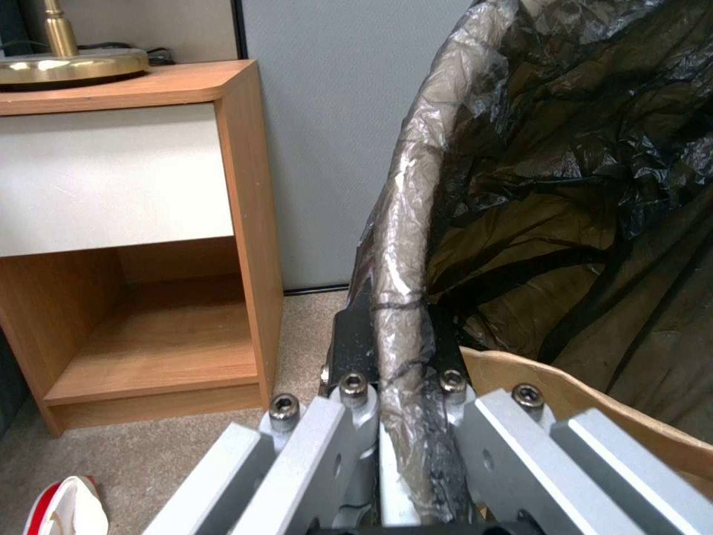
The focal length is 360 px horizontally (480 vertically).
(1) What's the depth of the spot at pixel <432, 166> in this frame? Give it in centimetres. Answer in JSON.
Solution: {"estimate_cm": 12.6}
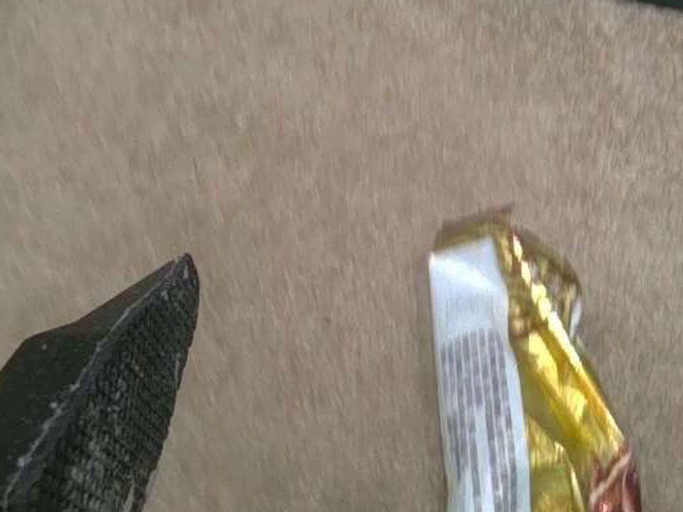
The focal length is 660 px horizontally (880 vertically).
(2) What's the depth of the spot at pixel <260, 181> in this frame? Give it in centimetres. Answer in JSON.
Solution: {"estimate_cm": 30.1}
